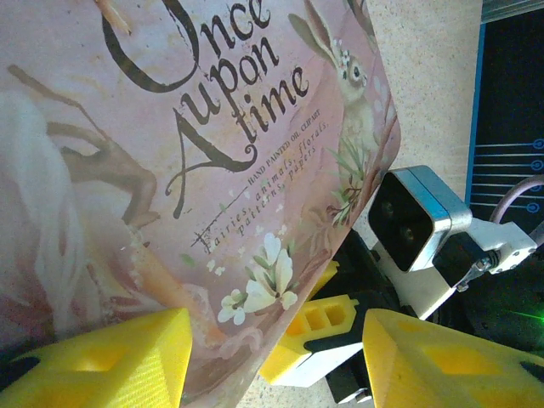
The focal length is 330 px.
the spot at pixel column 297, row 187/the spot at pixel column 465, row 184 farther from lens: The spot at pixel column 465, row 184.
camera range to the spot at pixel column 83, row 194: 3 inches.
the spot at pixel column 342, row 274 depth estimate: 7 inches.
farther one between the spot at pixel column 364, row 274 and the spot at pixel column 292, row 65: The spot at pixel column 364, row 274.
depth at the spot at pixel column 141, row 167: 3 inches.
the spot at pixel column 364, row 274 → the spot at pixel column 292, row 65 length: 5 inches.
